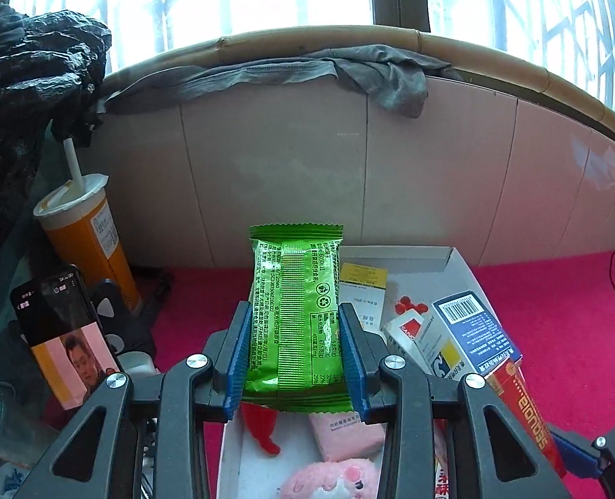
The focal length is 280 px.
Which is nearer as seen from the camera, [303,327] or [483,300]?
[303,327]

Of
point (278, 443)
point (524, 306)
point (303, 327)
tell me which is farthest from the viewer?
point (524, 306)

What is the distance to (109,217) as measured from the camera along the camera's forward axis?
0.743 feet

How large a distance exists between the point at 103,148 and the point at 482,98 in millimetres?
456

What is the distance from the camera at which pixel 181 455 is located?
4.3cm

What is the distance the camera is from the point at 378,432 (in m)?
0.167

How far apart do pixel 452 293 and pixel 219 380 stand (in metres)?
0.323

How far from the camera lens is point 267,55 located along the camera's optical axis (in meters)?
0.229

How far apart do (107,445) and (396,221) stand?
33.5 cm

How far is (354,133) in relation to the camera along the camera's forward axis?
0.871 feet

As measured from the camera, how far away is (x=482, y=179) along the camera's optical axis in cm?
28.8

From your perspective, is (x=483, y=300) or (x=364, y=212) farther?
(x=364, y=212)

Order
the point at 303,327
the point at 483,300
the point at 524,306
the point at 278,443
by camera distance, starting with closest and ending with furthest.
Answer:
the point at 303,327
the point at 278,443
the point at 483,300
the point at 524,306

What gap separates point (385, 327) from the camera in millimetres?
249

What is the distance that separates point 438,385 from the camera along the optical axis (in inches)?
2.87

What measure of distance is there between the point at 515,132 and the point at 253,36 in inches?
12.84

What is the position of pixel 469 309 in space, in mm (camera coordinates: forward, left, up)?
(194, -133, -49)

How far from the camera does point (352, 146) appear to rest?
274mm

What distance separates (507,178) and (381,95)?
207 mm

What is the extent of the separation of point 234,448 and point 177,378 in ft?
0.486

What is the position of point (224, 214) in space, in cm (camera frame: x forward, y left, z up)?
(32.1, 10.1, 4.2)

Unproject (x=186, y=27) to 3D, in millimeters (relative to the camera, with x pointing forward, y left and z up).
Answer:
(344, 214, 407)

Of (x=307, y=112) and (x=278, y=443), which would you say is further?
(x=307, y=112)
